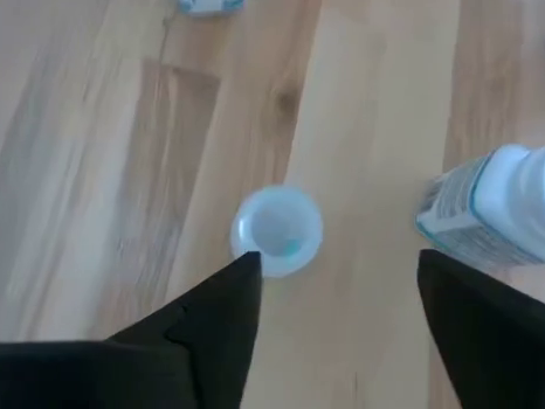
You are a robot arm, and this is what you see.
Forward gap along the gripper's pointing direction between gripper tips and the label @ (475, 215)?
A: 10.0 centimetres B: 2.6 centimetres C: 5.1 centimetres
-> C
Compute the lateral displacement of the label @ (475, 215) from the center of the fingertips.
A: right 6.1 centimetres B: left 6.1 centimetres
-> A
